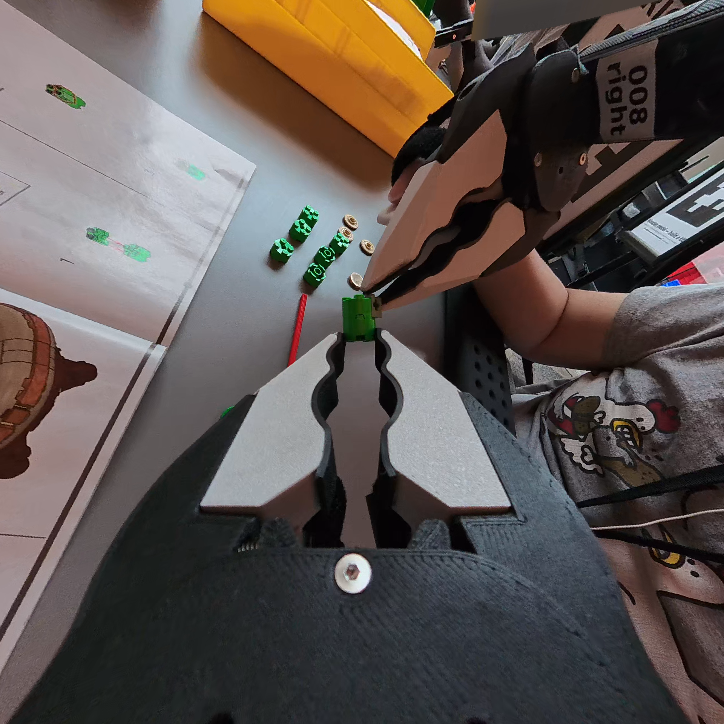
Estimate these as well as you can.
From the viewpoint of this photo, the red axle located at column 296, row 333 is 0.222 m away.
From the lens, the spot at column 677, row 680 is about 0.215 m away.
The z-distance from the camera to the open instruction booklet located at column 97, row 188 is 0.184 m.
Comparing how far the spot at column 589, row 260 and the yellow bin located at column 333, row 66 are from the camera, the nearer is the yellow bin located at column 333, row 66.
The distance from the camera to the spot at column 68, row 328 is 0.141 m.
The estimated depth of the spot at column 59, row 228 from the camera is 0.162 m.
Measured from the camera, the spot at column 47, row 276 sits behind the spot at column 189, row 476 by 0.080 m.
